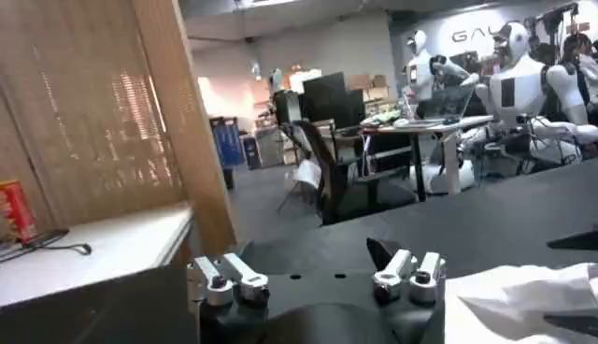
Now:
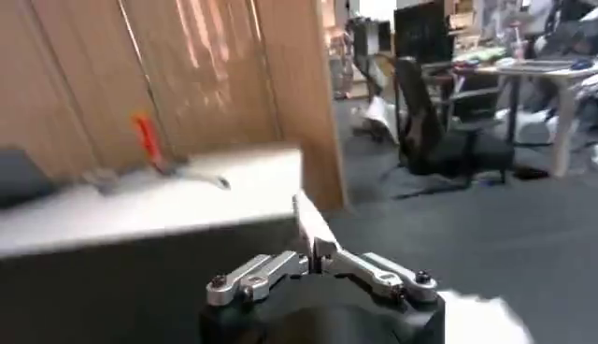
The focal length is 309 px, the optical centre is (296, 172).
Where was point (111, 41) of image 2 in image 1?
out of view
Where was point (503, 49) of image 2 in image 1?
[398, 112]
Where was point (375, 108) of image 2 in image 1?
[303, 171]
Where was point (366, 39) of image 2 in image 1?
[287, 108]
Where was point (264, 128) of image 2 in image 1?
[162, 191]
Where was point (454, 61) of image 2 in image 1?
[362, 123]
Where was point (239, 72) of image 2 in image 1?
[133, 135]
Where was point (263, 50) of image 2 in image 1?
[156, 113]
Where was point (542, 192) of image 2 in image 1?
[375, 222]
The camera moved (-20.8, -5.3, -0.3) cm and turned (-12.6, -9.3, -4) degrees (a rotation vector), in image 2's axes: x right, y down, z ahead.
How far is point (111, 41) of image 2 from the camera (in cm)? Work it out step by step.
Same point in image 1: out of view, so can't triangulate
Depth: about 127.1 cm
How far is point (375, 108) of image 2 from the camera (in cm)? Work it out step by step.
Same point in image 1: (303, 171)
Lens distortion: small
With the camera's turn undone = (303, 171) rotated by (12.6, 9.3, 4) degrees = (357, 103)
Parallax in x = 357 - 375 = -18 px
Pixels from centre = 357 - 296 = 61 px
Depth = (focal length * move right - pixels from centre * move ahead) / parallax = (309 * (-20.8) - 61 * (-0.3)) / (-18) = (-6427.2 - (-18.3)) / (-18) = -6408.9 / (-18) = 356.0 cm
